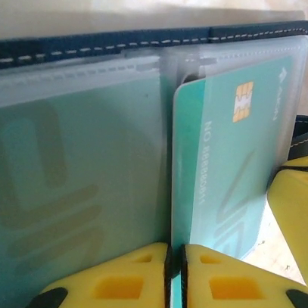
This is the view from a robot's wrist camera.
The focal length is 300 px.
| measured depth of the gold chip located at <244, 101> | 84 mm |
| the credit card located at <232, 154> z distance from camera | 90 mm |
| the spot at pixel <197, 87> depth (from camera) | 69 mm |
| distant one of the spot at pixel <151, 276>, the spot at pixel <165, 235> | the spot at pixel <165, 235> |
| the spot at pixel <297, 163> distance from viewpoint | 118 mm |
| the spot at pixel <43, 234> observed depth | 63 mm |
